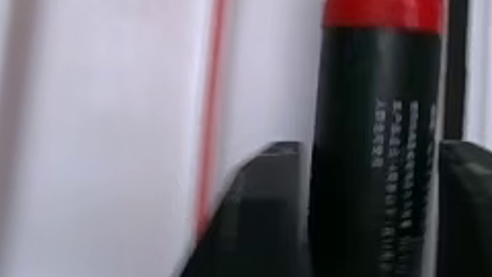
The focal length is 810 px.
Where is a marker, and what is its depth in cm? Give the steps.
Position in the image: (376, 105)
Endpoints: (315, 149), (433, 159)
Apparent span = sqrt((433 - 315)**2 + (159 - 149)**2) = 118 px
Real span ~ 1.7 cm
Depth = focal length * real span / apparent span = 810 * 1.7 / 118 = 11.7 cm
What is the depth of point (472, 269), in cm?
9.5
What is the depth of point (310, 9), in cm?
15.8
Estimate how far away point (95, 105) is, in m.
0.143
